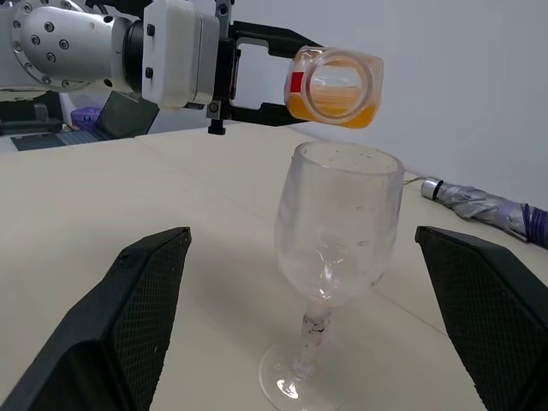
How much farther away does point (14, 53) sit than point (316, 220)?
The extra depth of point (14, 53) over point (316, 220) is 1.5 inches.
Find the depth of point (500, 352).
The camera sees point (500, 352) at a depth of 2.6 inches.
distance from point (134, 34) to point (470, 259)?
Point (134, 34) and point (470, 259) are 8.9 inches apart.
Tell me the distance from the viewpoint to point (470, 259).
Relative to the camera, point (470, 259) sits at a depth of 3.0 inches.
